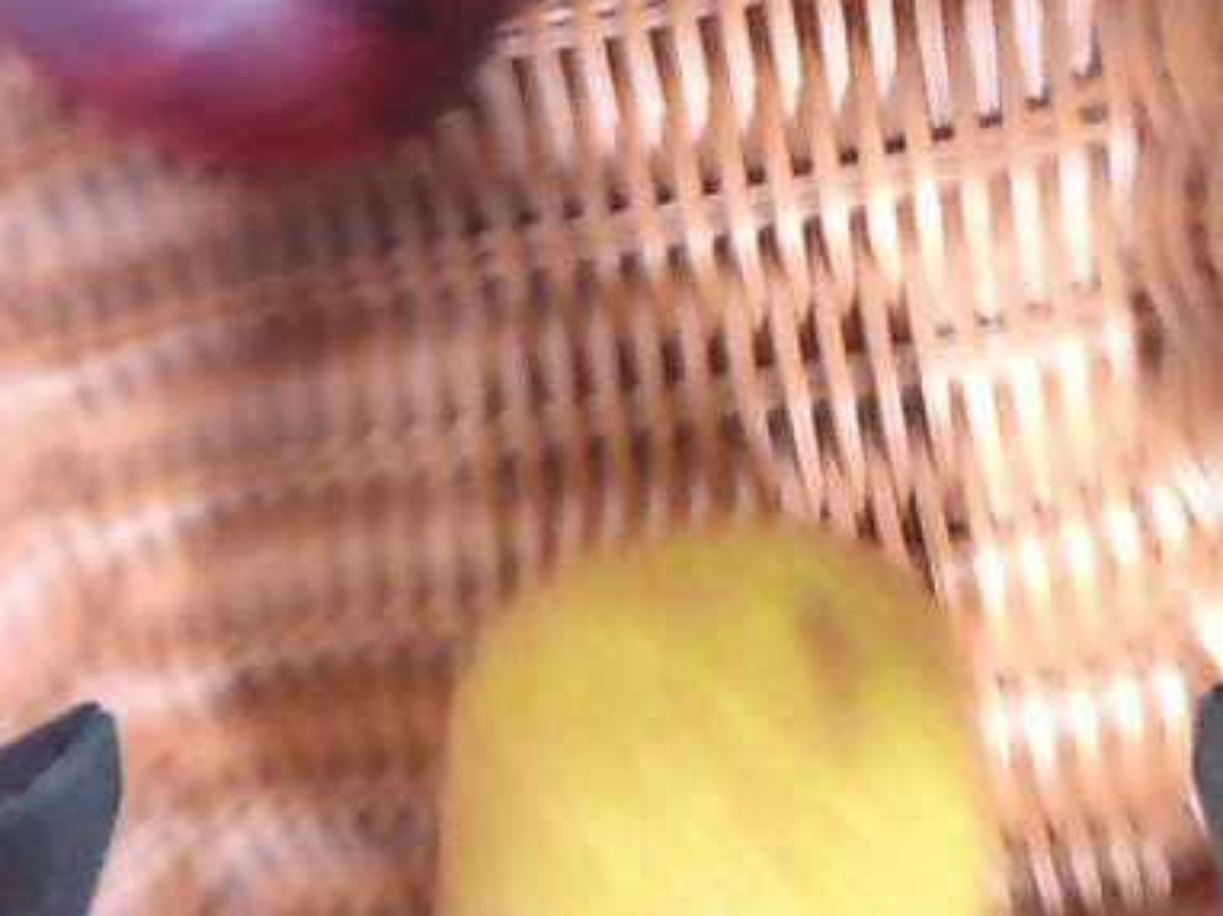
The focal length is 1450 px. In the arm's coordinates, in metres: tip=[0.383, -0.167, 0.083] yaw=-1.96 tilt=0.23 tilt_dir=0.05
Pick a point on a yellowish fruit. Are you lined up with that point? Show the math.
Yellowish fruit: at (721, 847)
Spot straight below the gripper: (683, 704)
Error right in the image ≈ 0.004 m
Error up in the image ≈ -0.012 m
Image right, in the arm's axes = (cos(yaw), sin(yaw)) = (cos(-1.96), sin(-1.96)) = (-0.379, -0.925)
Image up, in the arm's axes = (-sin(yaw), cos(yaw)) = (0.925, -0.379)
Move = error right · image right + error up · image up = 0.004 · (-0.379, -0.925) + (-0.012) · (0.925, -0.379) = (-0.013, 0.001) m
Target = tip + move = (0.383, -0.167) + (-0.013, 0.001) = (0.370, -0.166) m
Distance to move = √((-0.013)² + 0.001²) = 0.013 m
Lined up (within 0.02 m)? 0.013 < 0.02, so yes
